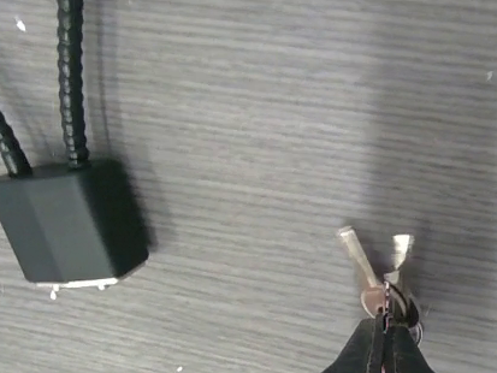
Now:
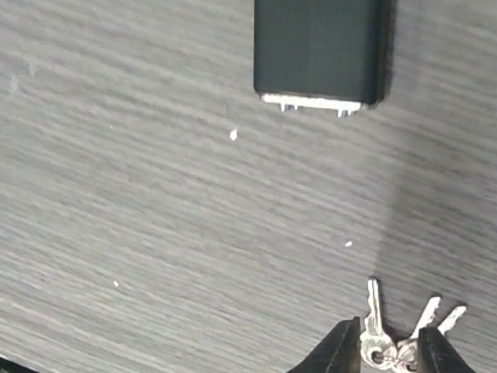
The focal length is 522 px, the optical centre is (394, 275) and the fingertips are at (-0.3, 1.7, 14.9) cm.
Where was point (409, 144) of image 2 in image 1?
[191, 284]
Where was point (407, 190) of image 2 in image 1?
[207, 320]
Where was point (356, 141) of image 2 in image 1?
[149, 287]
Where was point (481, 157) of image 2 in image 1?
[255, 285]
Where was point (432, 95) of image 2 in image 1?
[192, 241]
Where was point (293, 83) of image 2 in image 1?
[50, 275]
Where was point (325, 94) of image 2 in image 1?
[79, 279]
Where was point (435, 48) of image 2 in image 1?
[178, 202]
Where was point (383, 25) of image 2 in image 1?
[115, 204]
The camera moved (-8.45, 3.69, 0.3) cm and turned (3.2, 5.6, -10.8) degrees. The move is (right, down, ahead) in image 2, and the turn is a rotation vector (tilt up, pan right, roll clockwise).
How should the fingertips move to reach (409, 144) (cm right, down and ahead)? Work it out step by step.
In image 1: (191, 284)
Lens distortion: small
Without the rotation = (191, 284) rotated by (-3.2, -5.6, 10.8) degrees = (129, 269)
Parallax in x = 129 − 409 = -280 px
Pixels from centre = 129 − 394 = -265 px
Depth = (focal length × move right − pixels from centre × move ahead) ÷ parallax = (522 × (-8.45) − (-265) × 0.3) ÷ (-280) = (-4410.9 − (-79.5)) ÷ (-280) = -4331.4 ÷ (-280) = 15.5 cm
Right of the camera = (x − centre x) × depth ÷ focal length = (409 − 394) × 15.5 ÷ 522 = 0.4 cm
Down from the camera = (y − centre y) × depth ÷ focal length = (144 − 275) × 15.5 ÷ 522 = -3.9 cm
From the fingertips = (right, down, depth) − fingertips = (0.4, -3.9, 15.5) − (-0.3, 1.7, 14.9) = (0.7, -5.6, 0.6) cm
Between the fingers? no
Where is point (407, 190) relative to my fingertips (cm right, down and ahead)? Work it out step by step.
In image 1: (207, 320)
Lens distortion: small
Without the rotation = (207, 320) rotated by (-3.2, -5.6, 10.8) degrees = (138, 309)
Parallax in x = 138 − 407 = -269 px
Pixels from centre = 138 − 394 = -256 px
Depth = (focal length × move right − pixels from centre × move ahead) ÷ parallax = (522 × (-8.45) − (-256) × 0.3) ÷ (-269) = (-4410.9 − (-76.8)) ÷ (-269) = -4334.1 ÷ (-269) = 16.1 cm
Right of the camera = (x − centre x) × depth ÷ focal length = (407 − 394) × 16.1 ÷ 522 = 0.4 cm
Down from the camera = (y − centre y) × depth ÷ focal length = (190 − 275) × 16.1 ÷ 522 = -2.6 cm
From the fingertips = (right, down, depth) − fingertips = (0.4, -2.6, 16.1) − (-0.3, 1.7, 14.9) = (0.7, -4.3, 1.2) cm
Between the fingers? no
